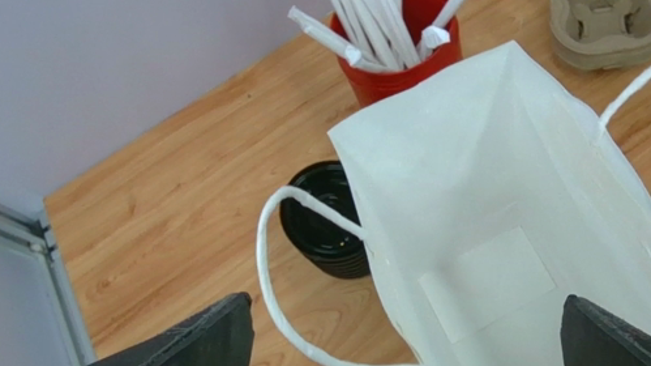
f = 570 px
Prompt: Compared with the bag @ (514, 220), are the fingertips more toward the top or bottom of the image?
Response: The fingertips are nearer the bottom of the image than the bag @ (514, 220).

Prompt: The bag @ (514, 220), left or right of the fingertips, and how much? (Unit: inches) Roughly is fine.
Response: Just about 4 inches to the right.

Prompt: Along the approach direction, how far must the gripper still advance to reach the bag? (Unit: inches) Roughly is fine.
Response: 10 inches in the pointing direction.

